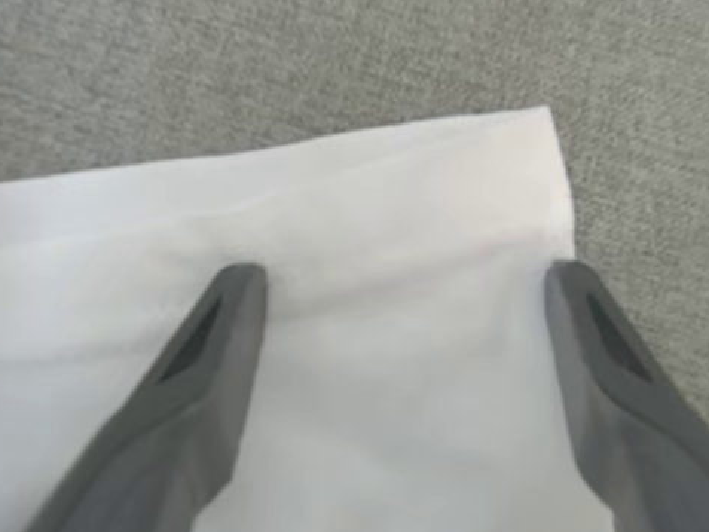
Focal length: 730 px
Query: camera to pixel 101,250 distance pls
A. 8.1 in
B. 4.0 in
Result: B
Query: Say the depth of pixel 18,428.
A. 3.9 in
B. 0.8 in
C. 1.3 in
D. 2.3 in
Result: A
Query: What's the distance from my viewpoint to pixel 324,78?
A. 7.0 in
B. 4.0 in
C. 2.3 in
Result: B
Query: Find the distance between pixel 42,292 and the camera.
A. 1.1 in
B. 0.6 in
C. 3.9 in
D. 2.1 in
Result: C
